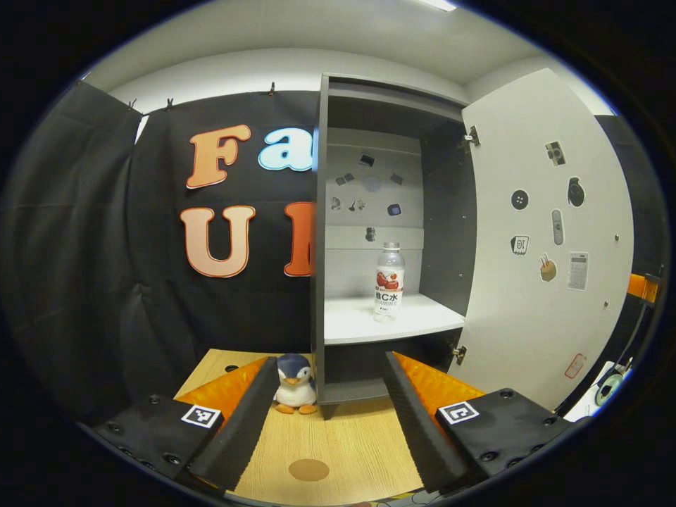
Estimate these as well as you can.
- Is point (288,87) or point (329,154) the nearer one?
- The nearer one is point (329,154).
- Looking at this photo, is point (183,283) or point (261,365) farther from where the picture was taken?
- Point (183,283), by depth.
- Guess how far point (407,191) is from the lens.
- 70.4 cm.
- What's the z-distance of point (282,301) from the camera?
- 81.8 cm, roughly.
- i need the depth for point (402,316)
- 51.0 cm from the camera.
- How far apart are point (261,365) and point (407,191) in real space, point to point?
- Best guess: 71.9 cm.
